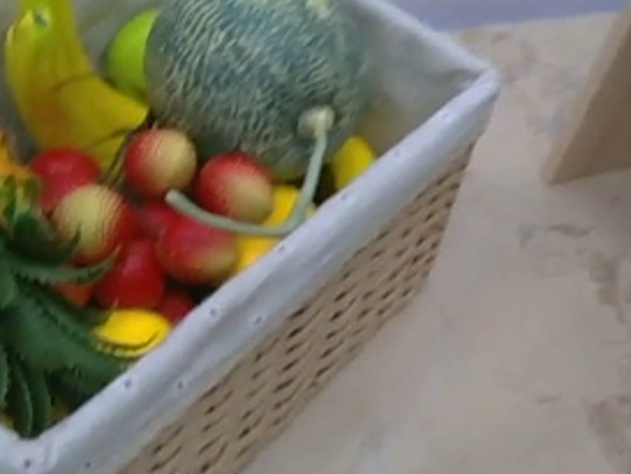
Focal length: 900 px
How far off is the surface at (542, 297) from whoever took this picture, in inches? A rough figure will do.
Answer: Approximately 26 inches.
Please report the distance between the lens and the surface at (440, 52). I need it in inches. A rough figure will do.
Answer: Approximately 21 inches.
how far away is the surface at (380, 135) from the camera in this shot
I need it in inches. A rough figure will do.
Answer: Approximately 23 inches.
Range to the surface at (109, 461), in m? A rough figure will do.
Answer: Approximately 0.35 meters.
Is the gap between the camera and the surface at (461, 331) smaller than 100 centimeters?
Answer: Yes.
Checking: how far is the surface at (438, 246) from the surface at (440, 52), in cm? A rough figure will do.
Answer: Approximately 14 centimeters.
